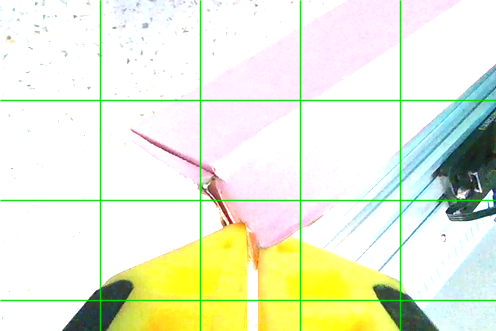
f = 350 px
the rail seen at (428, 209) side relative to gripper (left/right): right
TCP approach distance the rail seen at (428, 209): 0.206 metres
